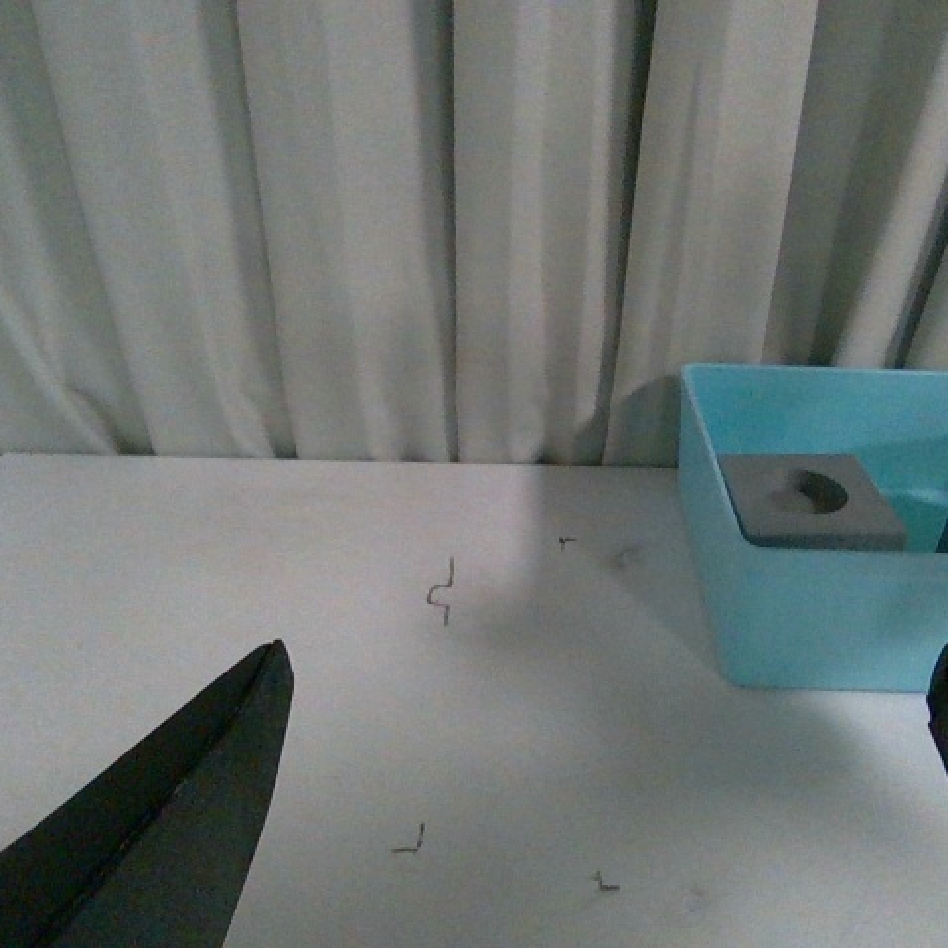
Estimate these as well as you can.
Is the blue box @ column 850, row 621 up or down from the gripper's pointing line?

down

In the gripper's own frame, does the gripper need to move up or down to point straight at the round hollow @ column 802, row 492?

down

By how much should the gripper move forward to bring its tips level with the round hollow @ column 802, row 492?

about 35 centimeters

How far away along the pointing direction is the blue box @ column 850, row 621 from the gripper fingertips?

about 24 centimeters

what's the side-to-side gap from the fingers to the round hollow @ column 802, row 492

17 centimeters to the right

